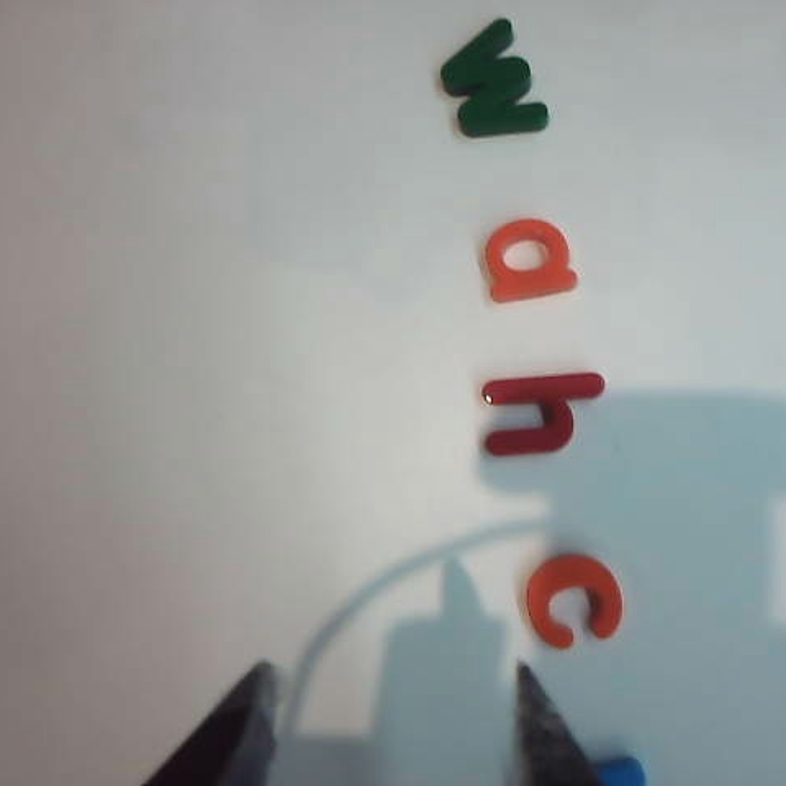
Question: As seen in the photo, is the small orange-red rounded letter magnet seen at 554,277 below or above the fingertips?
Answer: above

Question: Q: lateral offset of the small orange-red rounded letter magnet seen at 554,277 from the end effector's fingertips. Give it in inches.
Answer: right 1.2 in

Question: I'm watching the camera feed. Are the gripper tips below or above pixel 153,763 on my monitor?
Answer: above

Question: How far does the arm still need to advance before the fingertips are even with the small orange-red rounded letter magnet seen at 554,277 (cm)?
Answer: 12.4 cm

